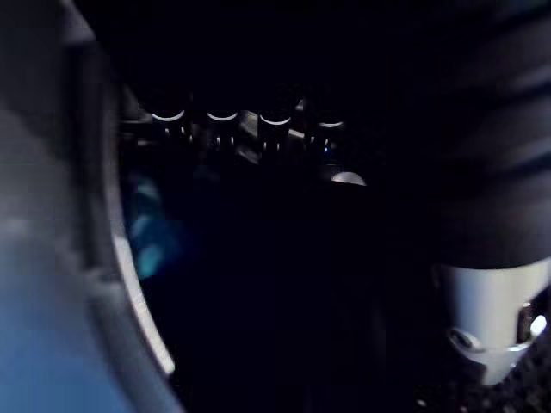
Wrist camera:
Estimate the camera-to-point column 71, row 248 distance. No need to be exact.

7 centimeters

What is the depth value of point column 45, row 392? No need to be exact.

5 centimeters

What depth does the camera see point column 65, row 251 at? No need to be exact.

6 centimeters

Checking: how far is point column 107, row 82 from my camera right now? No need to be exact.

7 centimeters

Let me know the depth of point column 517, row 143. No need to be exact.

4 centimeters

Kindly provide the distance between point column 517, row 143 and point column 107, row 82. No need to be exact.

10 centimeters

